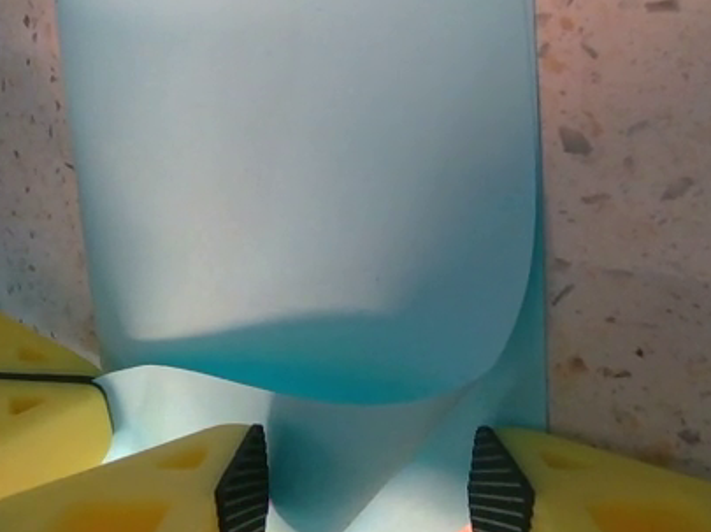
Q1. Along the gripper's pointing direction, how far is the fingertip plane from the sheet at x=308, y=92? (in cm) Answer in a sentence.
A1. The sheet at x=308, y=92 lies ahead of the gripper tips, along the gripper axis, by 3.3 cm.

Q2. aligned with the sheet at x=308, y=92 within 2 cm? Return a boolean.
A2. false

